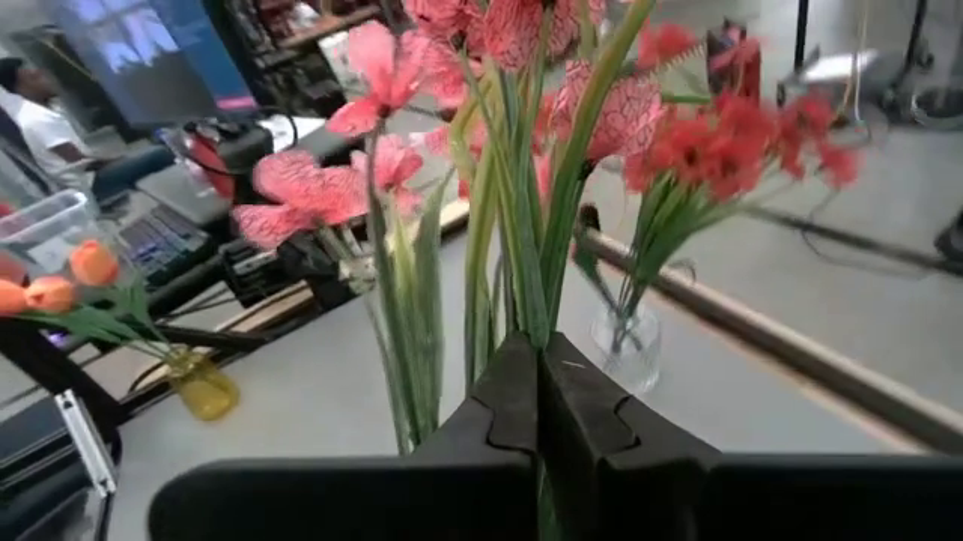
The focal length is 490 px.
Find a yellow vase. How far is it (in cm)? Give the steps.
Pixel: (208, 392)
Opposite edges: (171, 356), (227, 412)
Size in the image = √((227 − 171)² + (412 − 356)²) = 79 px
True size ≈ 11.3 cm
Distance = focal length × true size / size in the image = 490 × 11.3 / 79 = 70.1 cm
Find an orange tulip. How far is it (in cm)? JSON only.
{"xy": [95, 268], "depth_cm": 47.1}
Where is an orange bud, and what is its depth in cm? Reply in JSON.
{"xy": [18, 301], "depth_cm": 48.3}
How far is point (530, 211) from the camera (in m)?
0.116
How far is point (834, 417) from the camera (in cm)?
46.6
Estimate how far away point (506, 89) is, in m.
0.114
